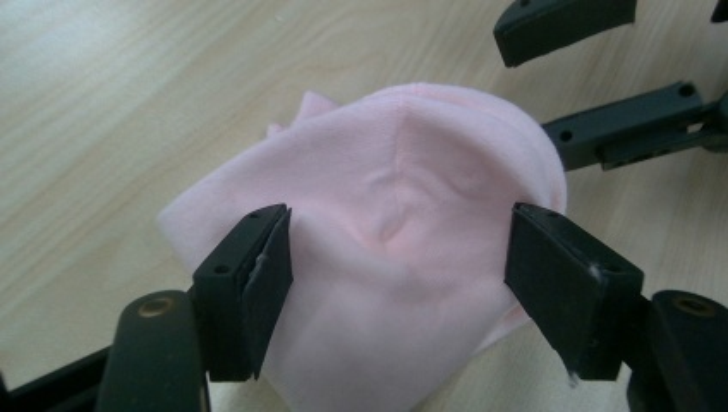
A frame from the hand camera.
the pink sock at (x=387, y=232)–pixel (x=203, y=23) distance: 12.4 centimetres
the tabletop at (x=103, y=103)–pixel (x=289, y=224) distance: 9.8 centimetres
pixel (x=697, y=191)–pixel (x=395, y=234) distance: 13.1 centimetres
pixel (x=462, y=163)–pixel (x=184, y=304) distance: 6.5 centimetres
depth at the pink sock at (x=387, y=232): 9.4 centimetres
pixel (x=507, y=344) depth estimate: 11.6 centimetres
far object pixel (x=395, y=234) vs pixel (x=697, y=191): pixel (x=697, y=191)
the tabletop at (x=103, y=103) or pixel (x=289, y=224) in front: pixel (x=289, y=224)
